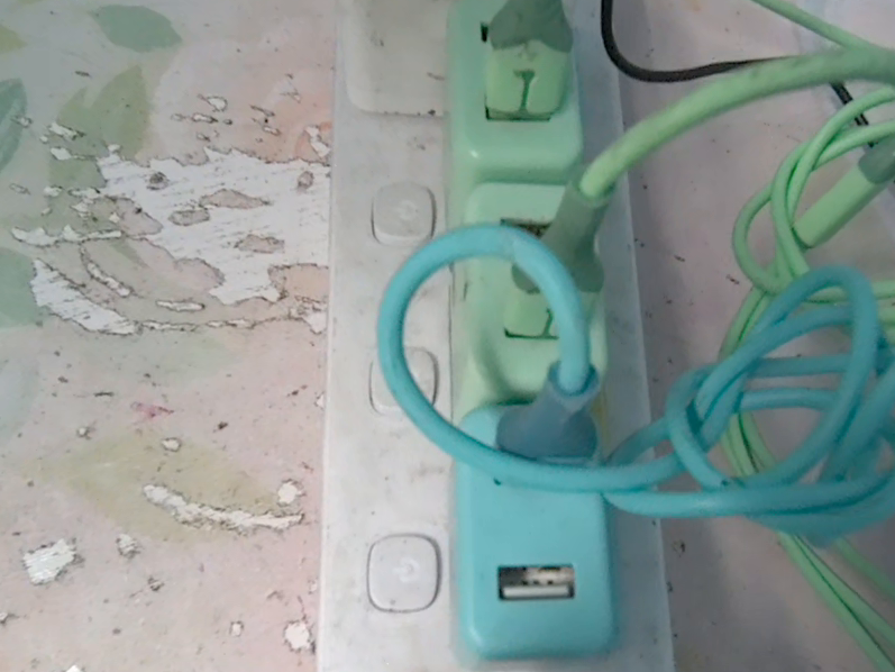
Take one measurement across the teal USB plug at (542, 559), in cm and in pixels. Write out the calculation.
True span ≈ 2.5 cm
Edge pixels: (456, 563), (611, 557)
Span in pixels = √((611 - 456)² + (563 - 557)²) = 155 px
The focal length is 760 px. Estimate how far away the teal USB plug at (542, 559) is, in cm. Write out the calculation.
Depth = focal length · true span / span in pixels = 760 · 2.5 / 155 = 12.3 cm
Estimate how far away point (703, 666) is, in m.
0.197
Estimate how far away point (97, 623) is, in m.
0.186
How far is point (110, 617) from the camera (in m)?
0.187
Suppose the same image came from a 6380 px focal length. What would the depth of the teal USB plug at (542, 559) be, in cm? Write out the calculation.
Depth = focal length · true span / span in pixels = 6380 · 2.5 / 155 = 102.9 cm
